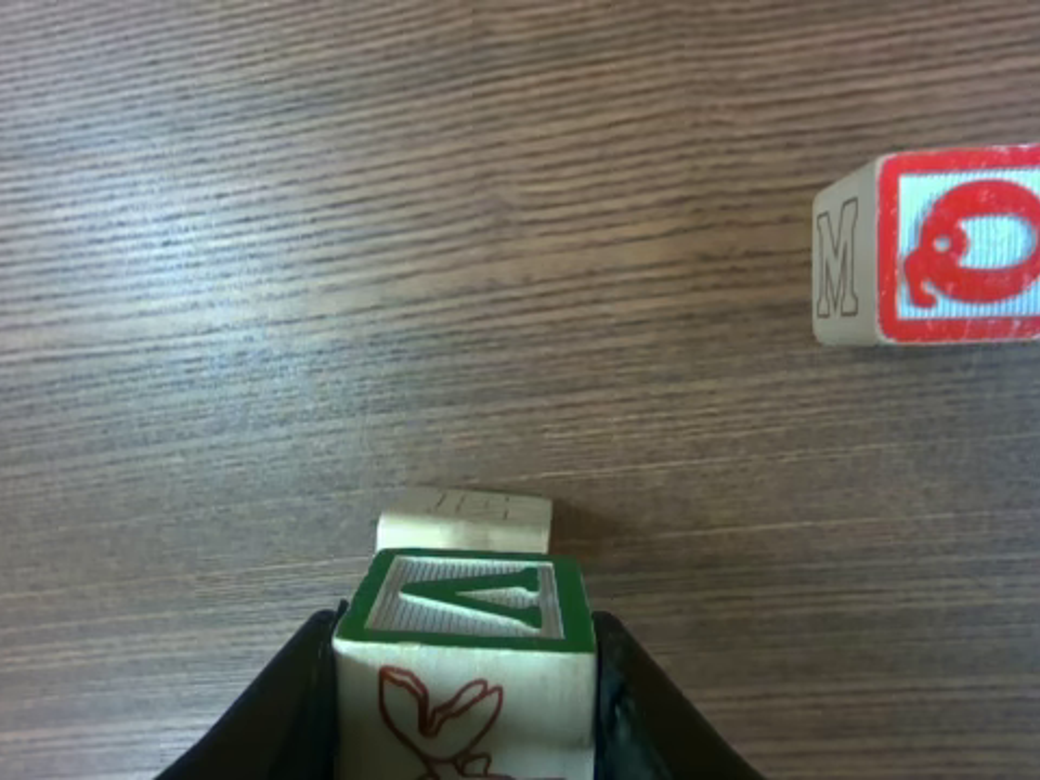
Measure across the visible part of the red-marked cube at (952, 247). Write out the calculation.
Actual size ≈ 2.9 cm
Opposite edges: (952, 150), (952, 341)
Apparent size = 341 − 150 = 191 px
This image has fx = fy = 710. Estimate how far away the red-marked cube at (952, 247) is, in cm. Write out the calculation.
Depth = focal length × actual size / apparent size = 710 × 2.9 / 191 = 10.8 cm
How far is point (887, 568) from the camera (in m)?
0.141
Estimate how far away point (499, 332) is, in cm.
14.9
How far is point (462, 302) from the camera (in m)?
0.150
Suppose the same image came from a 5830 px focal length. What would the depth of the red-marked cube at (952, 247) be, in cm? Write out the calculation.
Depth = focal length × actual size / apparent size = 5830 × 2.9 / 191 = 88.5 cm
